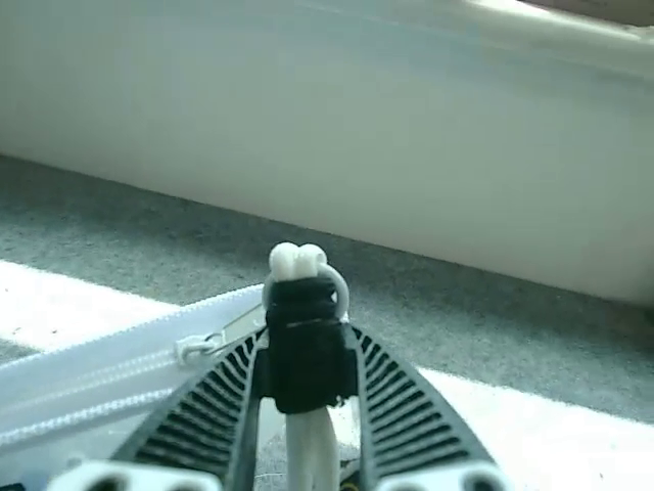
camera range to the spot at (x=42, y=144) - 566 mm.
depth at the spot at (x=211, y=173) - 542 mm.
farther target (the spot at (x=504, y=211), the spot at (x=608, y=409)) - The spot at (x=504, y=211).
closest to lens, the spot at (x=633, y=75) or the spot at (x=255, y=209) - The spot at (x=633, y=75).
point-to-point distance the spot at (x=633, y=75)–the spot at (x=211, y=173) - 436 mm.
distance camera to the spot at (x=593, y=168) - 457 mm.
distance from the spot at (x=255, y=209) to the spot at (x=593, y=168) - 367 mm.
